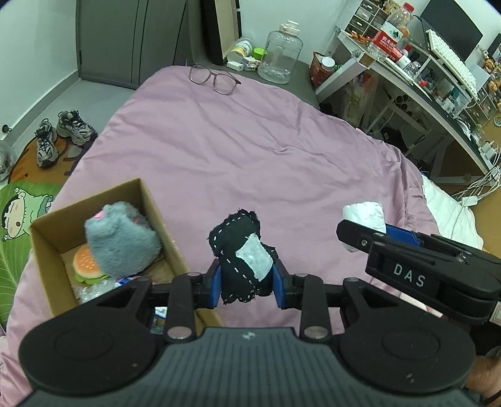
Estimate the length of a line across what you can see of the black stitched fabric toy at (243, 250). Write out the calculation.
Physical size ≈ 5.4 cm
Opposite edges: (235, 213), (254, 297)
Apparent size = √((254 - 235)² + (297 - 213)²) = 86 px
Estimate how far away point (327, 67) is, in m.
0.677
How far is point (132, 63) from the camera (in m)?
1.022
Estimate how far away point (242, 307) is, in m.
0.296
